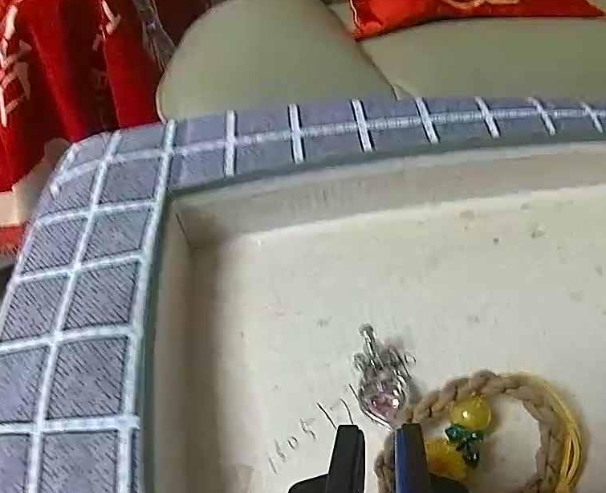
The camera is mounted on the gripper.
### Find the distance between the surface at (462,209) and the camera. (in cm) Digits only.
22

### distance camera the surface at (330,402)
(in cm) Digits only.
16

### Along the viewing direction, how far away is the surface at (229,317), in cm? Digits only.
20

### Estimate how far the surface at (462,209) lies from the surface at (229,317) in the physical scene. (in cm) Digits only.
12

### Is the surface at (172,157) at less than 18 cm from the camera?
no

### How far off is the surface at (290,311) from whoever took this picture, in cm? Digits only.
19

